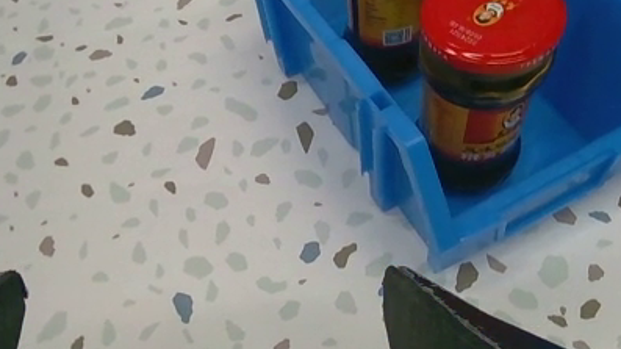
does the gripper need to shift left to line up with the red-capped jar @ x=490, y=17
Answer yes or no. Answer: no
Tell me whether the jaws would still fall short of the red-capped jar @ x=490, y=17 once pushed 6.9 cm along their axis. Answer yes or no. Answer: yes
